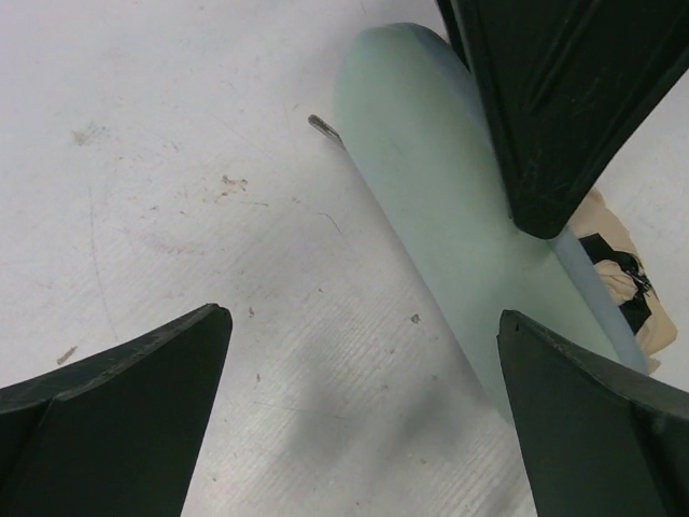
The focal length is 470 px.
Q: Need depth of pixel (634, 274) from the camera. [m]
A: approximately 0.19 m
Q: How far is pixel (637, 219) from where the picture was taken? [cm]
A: approximately 24 cm
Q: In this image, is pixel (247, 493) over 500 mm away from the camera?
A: no
